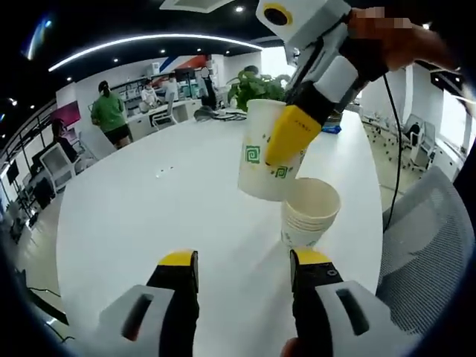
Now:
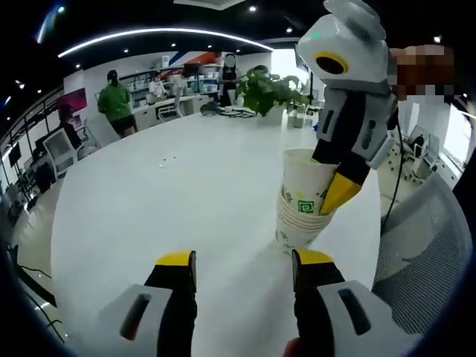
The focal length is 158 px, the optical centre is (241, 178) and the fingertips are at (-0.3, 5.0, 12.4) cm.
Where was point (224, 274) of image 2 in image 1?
[230, 278]
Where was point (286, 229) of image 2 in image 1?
[290, 230]
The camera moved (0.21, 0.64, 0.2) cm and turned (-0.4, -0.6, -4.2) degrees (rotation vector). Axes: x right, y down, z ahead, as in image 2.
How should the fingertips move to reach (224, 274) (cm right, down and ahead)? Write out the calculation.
In image 1: (230, 278)
Lens distortion: too large to triangulate
Depth ≈ 19.0 cm
Right of the camera ≈ -2.5 cm
Down from the camera ≈ 13.5 cm
From the fingertips = (right, down, depth) - fingertips = (-2.5, 13.5, 19.0) - (-0.3, 5.0, 12.4) = (-2.2, 8.5, 6.6) cm
Between the fingers? no
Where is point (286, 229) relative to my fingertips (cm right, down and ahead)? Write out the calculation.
In image 1: (290, 230)
Lens distortion: small
Corrected for the turn = (290, 230) rotated by (0.4, 0.6, 4.2) degrees = (288, 232)
Parallax in y = 232 - 229 = 3 px, too small to triangulate
Depth ≈ 17.4 cm
Right of the camera ≈ 5.3 cm
Down from the camera ≈ 6.0 cm
From the fingertips = (right, down, depth) - fingertips = (5.3, 6.0, 17.4) - (-0.3, 5.0, 12.4) = (5.6, 1.0, 5.0) cm
Between the fingers? no
